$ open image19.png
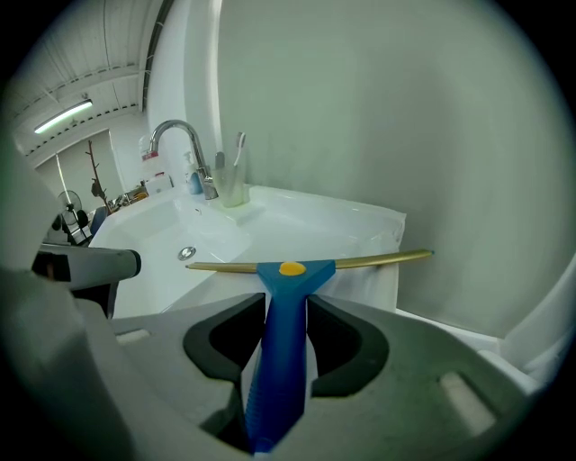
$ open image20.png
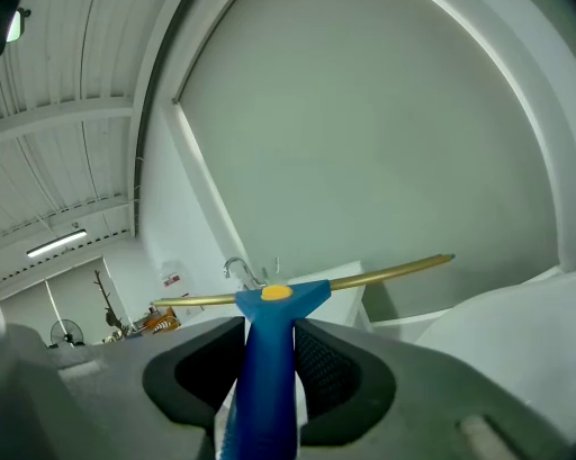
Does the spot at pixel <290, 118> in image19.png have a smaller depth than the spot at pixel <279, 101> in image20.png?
Yes.
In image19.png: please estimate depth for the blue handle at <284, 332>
Roughly 7.9 cm.
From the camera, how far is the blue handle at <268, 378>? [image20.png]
Roughly 7.0 cm.
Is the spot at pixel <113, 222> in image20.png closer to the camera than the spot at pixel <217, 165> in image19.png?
No.
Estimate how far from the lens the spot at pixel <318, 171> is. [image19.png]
Roughly 34.8 cm.
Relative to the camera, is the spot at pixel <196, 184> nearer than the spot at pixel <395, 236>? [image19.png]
No.
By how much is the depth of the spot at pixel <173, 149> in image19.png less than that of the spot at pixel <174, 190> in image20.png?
49.8 cm.
